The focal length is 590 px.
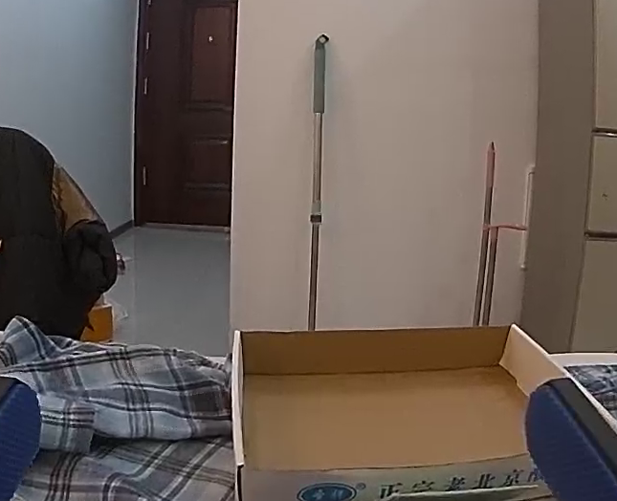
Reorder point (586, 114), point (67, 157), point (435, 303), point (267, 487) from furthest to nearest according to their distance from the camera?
point (67, 157)
point (435, 303)
point (586, 114)
point (267, 487)

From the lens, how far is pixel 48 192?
1408 mm

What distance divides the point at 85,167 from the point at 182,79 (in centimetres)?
116.9

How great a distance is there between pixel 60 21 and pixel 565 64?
2727 mm

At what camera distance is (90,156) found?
11.812 feet

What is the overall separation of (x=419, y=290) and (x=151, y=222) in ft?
10.300

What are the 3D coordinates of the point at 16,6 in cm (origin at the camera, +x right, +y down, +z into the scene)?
(-143.1, -118.6, 245.1)

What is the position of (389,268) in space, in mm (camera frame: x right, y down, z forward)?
(253, 56, 1824)

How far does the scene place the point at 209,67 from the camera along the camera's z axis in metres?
4.242

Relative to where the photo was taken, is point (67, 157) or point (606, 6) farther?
point (67, 157)

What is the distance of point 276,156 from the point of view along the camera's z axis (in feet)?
5.819

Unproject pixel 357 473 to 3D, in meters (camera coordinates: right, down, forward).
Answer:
(0.026, 0.118, 0.295)

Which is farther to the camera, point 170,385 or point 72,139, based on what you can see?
point 72,139

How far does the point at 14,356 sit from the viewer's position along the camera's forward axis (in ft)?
1.417

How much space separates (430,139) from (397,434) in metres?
1.458

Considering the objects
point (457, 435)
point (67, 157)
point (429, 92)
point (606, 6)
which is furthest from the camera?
point (67, 157)

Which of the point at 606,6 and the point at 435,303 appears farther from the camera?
the point at 435,303

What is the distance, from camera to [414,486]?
0.988 feet

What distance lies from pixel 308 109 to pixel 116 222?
2.820m

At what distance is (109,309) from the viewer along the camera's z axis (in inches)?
90.63

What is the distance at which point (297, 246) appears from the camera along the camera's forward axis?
1.825 metres

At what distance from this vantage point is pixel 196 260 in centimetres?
363.5

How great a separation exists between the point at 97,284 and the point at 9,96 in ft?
5.294
